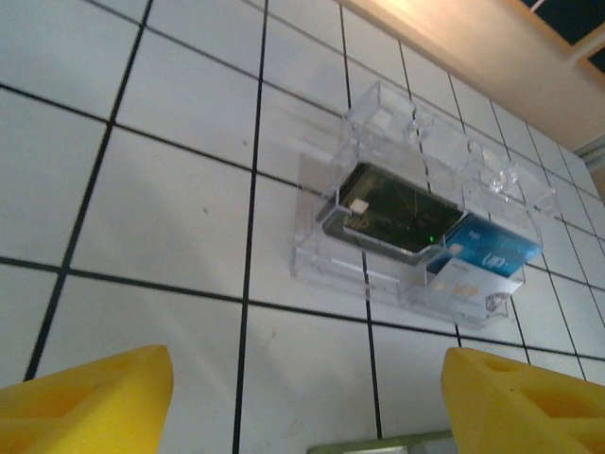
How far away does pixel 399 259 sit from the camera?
0.909 feet

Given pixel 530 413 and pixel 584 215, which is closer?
pixel 530 413

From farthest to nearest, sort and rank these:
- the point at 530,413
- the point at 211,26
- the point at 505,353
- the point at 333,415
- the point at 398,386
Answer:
1. the point at 505,353
2. the point at 211,26
3. the point at 398,386
4. the point at 333,415
5. the point at 530,413

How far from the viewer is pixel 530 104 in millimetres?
651

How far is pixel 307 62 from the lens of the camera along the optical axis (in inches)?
14.78

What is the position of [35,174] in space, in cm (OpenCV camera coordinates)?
(-14.3, -2.9, 19.9)

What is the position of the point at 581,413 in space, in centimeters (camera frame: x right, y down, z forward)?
(5.0, 3.3, 6.6)

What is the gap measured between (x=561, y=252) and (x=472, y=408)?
0.529m

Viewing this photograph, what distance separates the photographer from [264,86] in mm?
326

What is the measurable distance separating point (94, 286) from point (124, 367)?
5.27 inches

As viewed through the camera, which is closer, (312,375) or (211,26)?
(312,375)

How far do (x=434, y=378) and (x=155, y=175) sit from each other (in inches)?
9.89

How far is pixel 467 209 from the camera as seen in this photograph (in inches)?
10.53

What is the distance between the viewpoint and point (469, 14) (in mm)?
512

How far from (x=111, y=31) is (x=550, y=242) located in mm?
550

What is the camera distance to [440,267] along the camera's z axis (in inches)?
11.37

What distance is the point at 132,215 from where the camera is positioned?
0.218 meters
